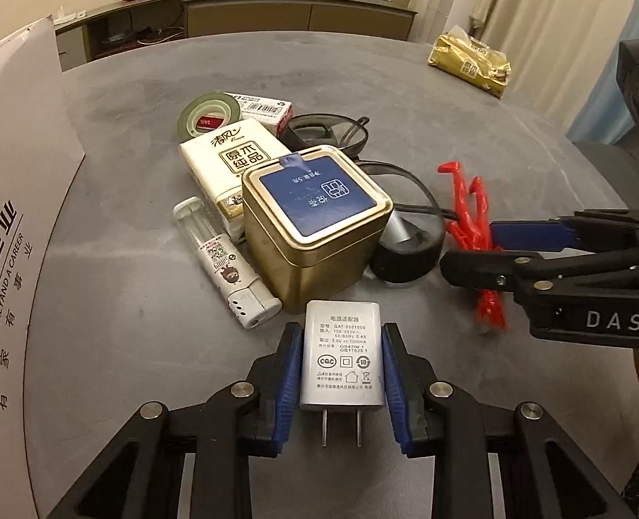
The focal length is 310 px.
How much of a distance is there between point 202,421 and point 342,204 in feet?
0.286

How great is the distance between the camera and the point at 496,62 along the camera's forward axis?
0.359 meters

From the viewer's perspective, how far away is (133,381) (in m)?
0.109

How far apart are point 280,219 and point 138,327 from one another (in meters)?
0.086

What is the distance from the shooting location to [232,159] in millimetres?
156

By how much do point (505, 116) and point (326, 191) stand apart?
0.375 m

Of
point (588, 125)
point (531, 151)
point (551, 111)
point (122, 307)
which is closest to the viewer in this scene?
point (122, 307)

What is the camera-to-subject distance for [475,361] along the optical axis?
135 mm

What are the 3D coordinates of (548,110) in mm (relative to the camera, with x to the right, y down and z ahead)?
(1224, -807, 1166)

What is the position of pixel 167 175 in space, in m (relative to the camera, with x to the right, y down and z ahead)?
(-0.101, -0.054, 0.180)

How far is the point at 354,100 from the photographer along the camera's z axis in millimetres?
269

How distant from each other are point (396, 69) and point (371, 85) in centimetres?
9.4

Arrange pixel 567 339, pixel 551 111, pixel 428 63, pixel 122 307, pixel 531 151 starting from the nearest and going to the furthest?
pixel 567 339, pixel 122 307, pixel 531 151, pixel 428 63, pixel 551 111

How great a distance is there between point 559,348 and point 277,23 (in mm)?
1523

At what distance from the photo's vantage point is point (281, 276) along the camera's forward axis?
122 millimetres

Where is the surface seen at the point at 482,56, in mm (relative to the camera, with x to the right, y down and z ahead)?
(256, -326, 362)

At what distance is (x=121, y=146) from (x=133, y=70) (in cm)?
19.2

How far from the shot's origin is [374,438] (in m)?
0.111

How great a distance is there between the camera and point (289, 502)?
9.2 cm

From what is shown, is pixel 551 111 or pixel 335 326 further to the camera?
pixel 551 111

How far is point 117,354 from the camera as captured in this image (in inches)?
4.49

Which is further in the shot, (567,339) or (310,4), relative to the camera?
(310,4)
